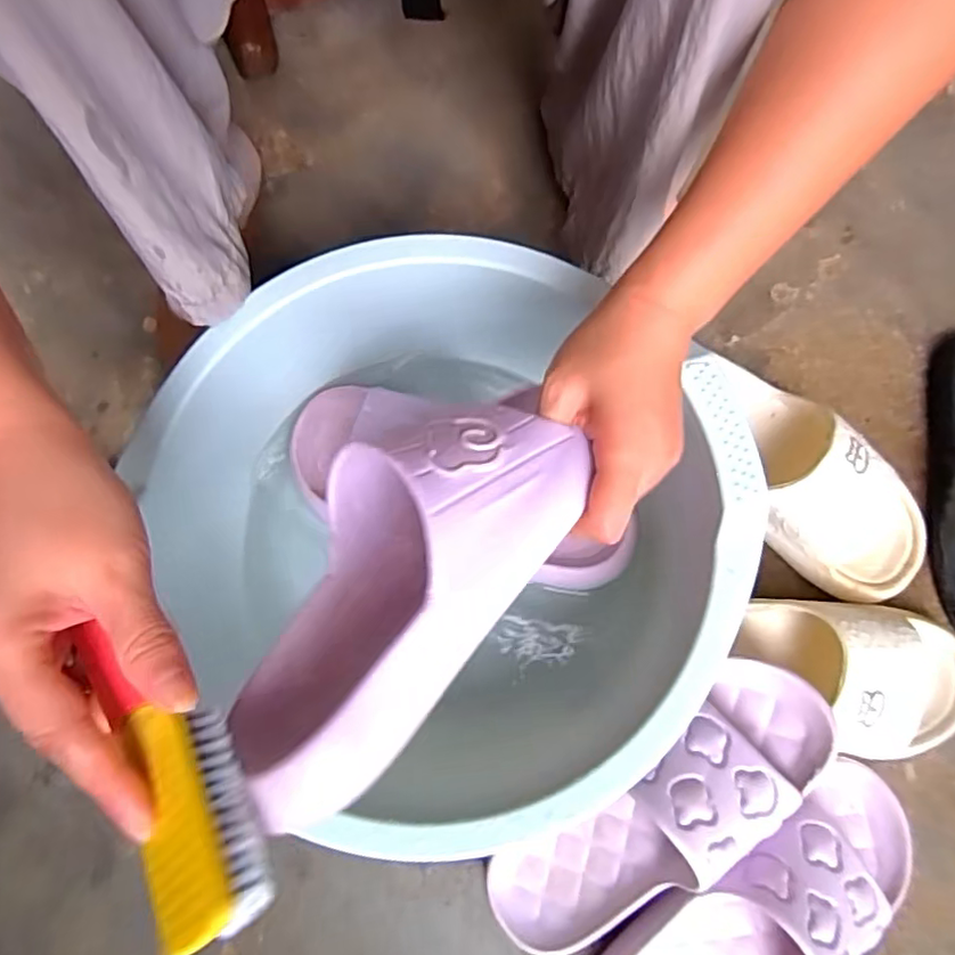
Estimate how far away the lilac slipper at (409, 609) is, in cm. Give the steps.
Edges: (401, 393), (301, 833)
Real size parallel to the image plane ≈ 20.3 cm
Size in pixels = √((401 − 301)² + (833 − 393)²) = 451 px
Focal length ≈ 650 px
Distance from the camera = focal length × real size / size in pixels = 650 × 20.3 / 451 = 29.3 cm
